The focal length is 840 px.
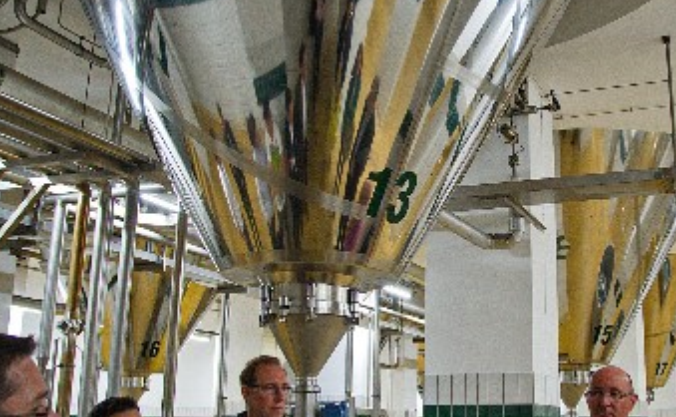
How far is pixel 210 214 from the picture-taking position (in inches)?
60.9

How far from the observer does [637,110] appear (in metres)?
4.44

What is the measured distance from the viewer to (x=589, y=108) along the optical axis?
14.7 ft

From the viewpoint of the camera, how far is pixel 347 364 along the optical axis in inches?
332

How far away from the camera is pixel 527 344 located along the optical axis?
14.3 feet

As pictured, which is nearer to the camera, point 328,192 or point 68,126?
point 328,192

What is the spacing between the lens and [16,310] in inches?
476

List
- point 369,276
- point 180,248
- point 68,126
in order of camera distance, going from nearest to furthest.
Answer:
1. point 369,276
2. point 68,126
3. point 180,248

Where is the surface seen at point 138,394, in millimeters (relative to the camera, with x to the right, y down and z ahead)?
(-1403, 1335, 6261)

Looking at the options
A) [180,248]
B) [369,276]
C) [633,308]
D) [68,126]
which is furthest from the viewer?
[633,308]

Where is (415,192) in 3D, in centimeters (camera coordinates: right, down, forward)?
(14, -3, 152)

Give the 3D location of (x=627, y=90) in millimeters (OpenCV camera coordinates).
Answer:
(1480, -605, 4151)

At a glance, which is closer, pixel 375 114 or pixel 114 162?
pixel 375 114

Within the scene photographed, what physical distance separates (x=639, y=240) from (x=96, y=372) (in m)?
3.42

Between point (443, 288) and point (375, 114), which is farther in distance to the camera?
point (443, 288)

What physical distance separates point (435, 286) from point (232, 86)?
343cm

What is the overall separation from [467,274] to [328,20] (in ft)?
11.2

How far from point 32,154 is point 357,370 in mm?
11856

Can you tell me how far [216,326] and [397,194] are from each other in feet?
40.8

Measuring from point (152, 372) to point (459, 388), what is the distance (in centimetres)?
289

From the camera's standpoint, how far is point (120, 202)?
17.1 feet

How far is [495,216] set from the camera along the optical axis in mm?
4574

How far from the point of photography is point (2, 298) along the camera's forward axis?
5.36 meters
